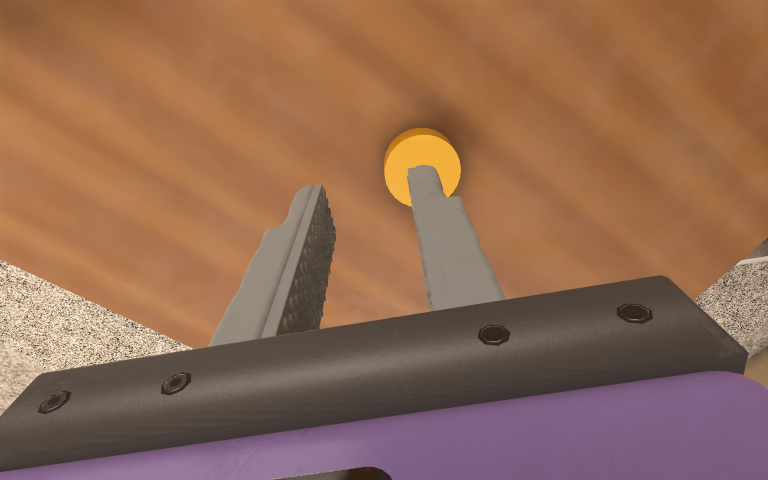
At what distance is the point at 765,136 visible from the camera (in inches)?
11.64

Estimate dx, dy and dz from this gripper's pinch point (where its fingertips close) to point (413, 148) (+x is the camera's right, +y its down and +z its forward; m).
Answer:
(0.024, -0.041, 0.093)

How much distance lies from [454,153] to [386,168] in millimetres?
43

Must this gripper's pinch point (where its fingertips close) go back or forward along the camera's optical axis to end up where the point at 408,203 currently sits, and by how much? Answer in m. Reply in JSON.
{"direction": "forward", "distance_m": 0.109}

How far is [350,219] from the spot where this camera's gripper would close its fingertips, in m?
0.135

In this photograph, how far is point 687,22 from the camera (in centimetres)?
26.4

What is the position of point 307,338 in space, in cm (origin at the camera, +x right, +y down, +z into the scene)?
(-1.3, 1.7, 7.6)

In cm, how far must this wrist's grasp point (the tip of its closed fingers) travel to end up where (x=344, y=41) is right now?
13.1

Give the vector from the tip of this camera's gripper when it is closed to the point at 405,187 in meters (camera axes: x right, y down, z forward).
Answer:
(0.019, -0.018, 0.104)

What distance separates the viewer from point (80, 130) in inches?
11.33

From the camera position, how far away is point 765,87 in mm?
282

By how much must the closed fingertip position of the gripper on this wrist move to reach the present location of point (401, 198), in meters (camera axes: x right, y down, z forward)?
(0.017, -0.012, 0.108)

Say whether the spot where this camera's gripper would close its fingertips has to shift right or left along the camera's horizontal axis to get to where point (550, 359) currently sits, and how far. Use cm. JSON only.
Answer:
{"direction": "right", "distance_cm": 2.8}

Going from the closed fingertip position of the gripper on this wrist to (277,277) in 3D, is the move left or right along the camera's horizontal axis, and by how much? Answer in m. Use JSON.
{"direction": "left", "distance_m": 0.022}

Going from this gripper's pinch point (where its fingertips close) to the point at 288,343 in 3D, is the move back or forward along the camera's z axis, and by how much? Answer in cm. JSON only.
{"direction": "back", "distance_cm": 10.9}

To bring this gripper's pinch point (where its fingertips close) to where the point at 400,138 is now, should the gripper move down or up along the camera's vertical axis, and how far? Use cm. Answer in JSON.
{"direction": "up", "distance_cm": 4.8}

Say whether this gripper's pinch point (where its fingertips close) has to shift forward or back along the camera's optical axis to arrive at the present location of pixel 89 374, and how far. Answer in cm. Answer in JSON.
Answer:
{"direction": "back", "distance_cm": 10.7}

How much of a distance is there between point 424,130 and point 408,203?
4.7 centimetres

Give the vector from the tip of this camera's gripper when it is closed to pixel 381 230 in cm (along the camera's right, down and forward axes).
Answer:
(0.4, 0.8, 13.8)

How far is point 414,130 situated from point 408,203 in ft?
0.152
